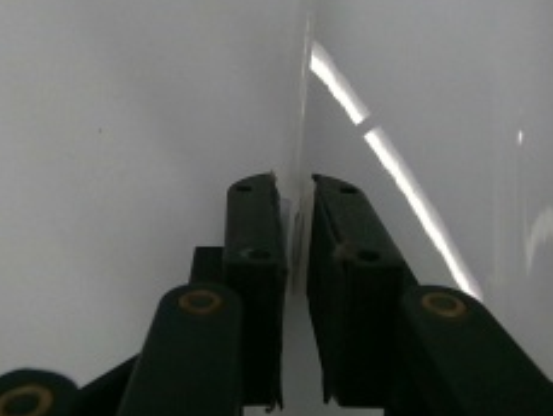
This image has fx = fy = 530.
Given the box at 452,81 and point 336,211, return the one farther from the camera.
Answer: The box at 452,81.
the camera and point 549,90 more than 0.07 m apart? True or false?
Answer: True.
